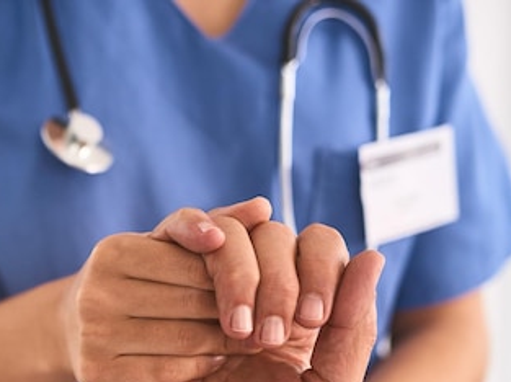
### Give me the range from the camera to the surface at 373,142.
About 4.2 ft.

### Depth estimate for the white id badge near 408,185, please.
Roughly 4.2 ft.

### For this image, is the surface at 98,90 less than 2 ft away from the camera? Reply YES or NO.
NO

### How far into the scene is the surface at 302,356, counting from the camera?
It's 3.6 ft away.

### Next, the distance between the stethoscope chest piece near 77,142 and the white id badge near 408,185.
They're about 0.8 ft apart.

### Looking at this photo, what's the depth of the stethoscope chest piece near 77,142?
Around 3.9 ft.

